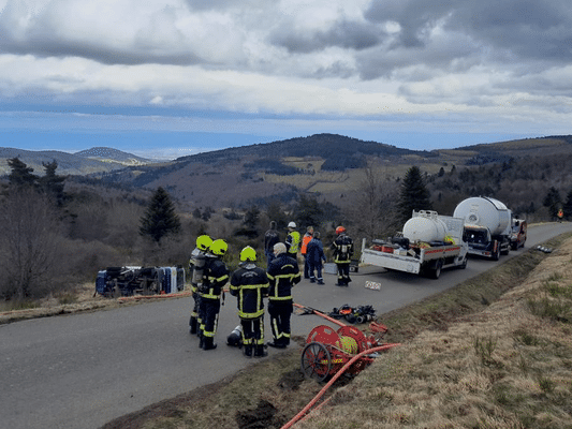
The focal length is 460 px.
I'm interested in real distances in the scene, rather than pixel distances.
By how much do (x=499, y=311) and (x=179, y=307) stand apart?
7.52m

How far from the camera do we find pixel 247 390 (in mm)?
6710

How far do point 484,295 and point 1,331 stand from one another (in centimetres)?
1348

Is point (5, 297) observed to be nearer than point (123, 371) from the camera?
No

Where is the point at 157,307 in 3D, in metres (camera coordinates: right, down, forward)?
(-3.02, 2.18, 10.76)

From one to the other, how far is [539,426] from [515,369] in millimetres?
1852

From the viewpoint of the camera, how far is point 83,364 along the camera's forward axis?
23.8ft

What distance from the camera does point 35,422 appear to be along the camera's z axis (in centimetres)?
552

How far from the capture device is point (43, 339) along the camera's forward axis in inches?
322

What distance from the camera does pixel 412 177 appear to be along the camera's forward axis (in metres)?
45.0

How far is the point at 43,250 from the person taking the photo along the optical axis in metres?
26.1

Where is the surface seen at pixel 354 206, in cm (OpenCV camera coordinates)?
(567, -66, 3837)

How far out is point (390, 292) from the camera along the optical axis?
538 inches

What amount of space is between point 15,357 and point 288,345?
4592 mm

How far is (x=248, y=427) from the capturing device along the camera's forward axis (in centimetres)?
581

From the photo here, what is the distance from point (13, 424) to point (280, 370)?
12.6 ft

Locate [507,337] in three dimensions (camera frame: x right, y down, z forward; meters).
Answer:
(3.83, 2.13, 8.11)

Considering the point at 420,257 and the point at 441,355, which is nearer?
the point at 441,355

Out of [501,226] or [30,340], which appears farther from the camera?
[501,226]

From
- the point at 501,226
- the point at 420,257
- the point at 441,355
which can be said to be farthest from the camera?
the point at 501,226

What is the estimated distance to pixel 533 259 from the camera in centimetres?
2374

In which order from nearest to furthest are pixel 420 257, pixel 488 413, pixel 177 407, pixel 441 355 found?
pixel 488 413
pixel 177 407
pixel 441 355
pixel 420 257

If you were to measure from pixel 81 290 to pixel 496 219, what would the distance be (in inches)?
822
